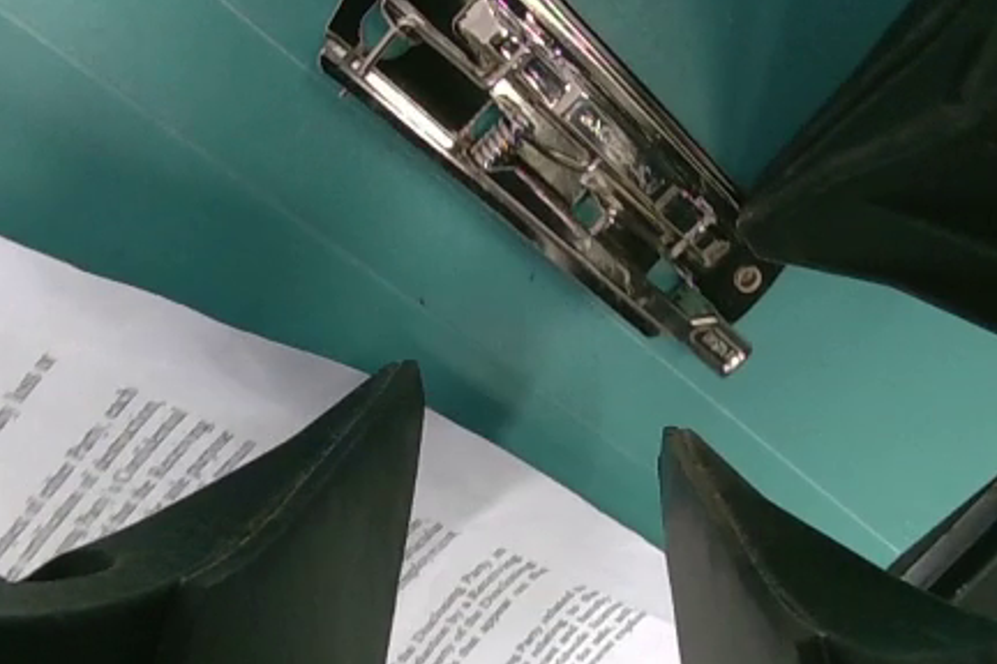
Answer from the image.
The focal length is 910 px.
[request] Forward distance along the gripper's pointing direction, fingertips to the metal clip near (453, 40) (centimeters)?
[reply] 4.5
[request] Relative to my fingertips, how far to the side is the metal clip (centimeters)? Positive means right.
[reply] -1.2
